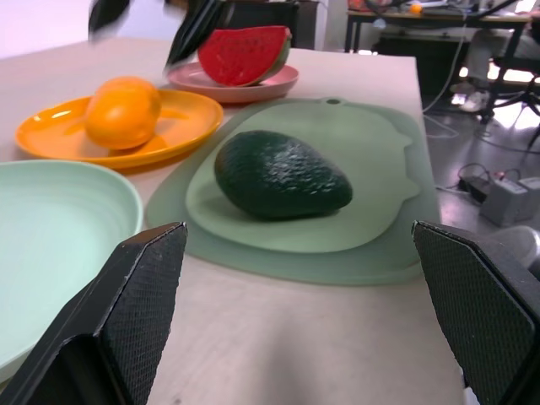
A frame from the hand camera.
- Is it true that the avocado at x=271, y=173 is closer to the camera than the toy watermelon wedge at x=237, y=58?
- yes
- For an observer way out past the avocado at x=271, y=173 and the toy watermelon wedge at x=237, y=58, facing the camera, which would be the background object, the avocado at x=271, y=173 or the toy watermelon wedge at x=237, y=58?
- the avocado
